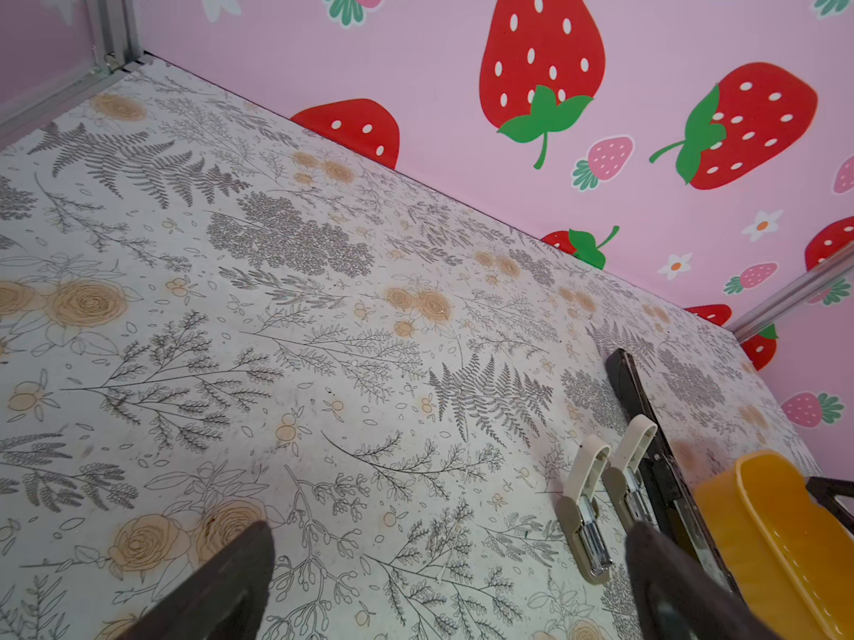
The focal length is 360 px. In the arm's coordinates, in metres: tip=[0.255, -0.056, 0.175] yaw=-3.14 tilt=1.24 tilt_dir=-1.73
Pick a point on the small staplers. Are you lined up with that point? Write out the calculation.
Small staplers: at (583, 499)
Where the gripper would land if lowered vertically: (322, 623)
Gap right in the image ≈ 0.199 m
Gap up in the image ≈ 0.086 m
Image right, in the arm's axes = (cos(yaw), sin(yaw)) = (cos(-3.14), sin(-3.14)) = (-1.000, -0.002)
Image up, in the arm's axes = (-sin(yaw), cos(yaw)) = (0.002, -1.000)
Move = gap right × image right + gap up × image up = 0.199 × (-1.000, -0.002) + 0.086 × (0.002, -1.000) = (-0.199, -0.086) m
New position = tip + move = (0.255, -0.056) + (-0.199, -0.086) = (0.056, -0.142) m
Distance to move = √((-0.199)² + (-0.086)²) = 0.217 m
Lined up (within 0.02 m)? 0.217 ≥ 0.02, so no
